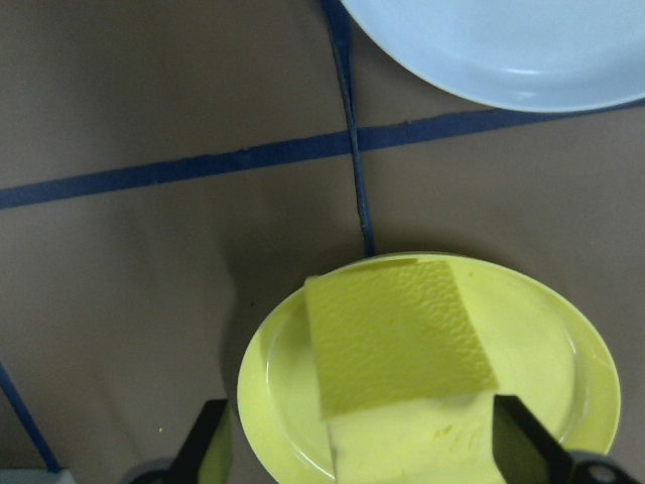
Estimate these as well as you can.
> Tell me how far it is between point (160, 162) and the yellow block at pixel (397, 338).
about 137 millimetres
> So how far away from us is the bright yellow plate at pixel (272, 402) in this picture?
about 266 millimetres
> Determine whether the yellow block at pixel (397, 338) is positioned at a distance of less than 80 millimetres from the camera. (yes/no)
no
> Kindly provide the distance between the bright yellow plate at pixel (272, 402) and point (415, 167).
about 155 millimetres
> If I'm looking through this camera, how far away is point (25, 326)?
about 278 millimetres
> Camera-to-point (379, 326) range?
about 187 millimetres
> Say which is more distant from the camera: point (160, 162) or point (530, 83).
point (160, 162)
